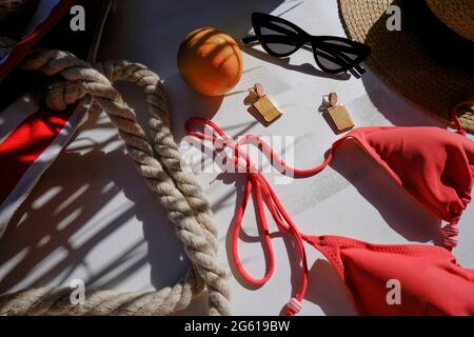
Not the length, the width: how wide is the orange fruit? 3.0 inches
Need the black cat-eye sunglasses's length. 5.5 inches
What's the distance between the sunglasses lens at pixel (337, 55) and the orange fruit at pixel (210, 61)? 6.8 inches
